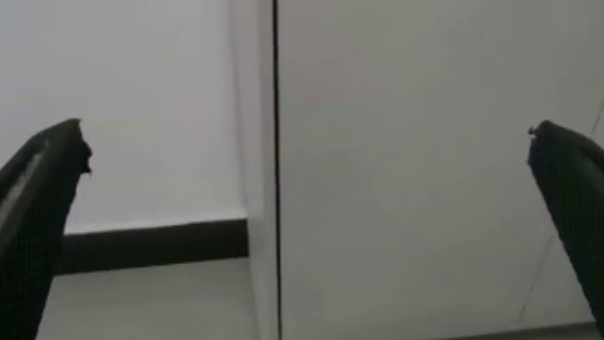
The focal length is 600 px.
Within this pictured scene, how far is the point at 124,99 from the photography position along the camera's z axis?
634 millimetres

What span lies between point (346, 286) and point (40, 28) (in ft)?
1.286

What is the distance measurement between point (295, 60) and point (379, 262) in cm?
20.4

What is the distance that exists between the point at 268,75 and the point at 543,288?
35.8 centimetres

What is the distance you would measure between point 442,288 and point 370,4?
28.1 centimetres

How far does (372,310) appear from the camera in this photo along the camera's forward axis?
0.527 m

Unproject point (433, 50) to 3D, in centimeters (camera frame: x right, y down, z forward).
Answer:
(8.2, -7.6, 37.7)

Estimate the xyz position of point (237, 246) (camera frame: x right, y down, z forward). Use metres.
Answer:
(-0.087, 0.099, 0.772)

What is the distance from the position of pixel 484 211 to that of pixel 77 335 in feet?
1.629

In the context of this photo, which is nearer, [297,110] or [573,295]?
[297,110]

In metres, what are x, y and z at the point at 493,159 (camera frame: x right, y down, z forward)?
(0.139, -0.008, 0.443)

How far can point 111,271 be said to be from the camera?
0.759 meters

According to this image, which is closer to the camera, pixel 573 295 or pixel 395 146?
pixel 395 146

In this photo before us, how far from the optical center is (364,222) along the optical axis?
458mm

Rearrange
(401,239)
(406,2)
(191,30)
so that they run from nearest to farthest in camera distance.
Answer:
(406,2)
(401,239)
(191,30)

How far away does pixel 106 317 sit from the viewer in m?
0.713

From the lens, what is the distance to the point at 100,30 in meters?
0.587

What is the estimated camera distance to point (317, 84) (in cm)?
37.3

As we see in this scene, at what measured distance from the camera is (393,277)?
19.87 inches

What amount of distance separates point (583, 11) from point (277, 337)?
1.141ft

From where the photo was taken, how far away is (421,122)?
41.0cm

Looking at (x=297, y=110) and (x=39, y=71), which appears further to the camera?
(x=39, y=71)

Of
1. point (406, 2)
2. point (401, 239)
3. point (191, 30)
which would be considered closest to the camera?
point (406, 2)
